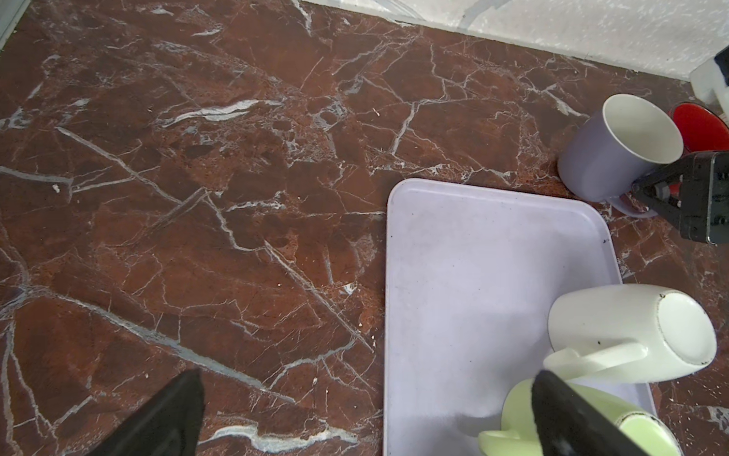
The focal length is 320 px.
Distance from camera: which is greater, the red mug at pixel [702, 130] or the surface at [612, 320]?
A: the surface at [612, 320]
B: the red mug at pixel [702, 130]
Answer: B
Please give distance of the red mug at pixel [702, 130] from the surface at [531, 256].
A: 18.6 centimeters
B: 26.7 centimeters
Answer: B
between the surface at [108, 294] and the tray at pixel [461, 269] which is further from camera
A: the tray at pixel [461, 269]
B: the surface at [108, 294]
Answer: A
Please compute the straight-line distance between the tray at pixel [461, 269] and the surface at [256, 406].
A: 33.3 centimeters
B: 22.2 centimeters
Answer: B
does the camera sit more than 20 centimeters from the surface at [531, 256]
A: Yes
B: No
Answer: A
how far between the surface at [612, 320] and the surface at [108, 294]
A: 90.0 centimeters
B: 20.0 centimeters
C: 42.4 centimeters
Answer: C
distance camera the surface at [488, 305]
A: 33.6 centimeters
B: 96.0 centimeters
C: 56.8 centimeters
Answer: A
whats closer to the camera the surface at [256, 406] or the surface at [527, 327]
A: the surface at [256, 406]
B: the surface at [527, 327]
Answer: A
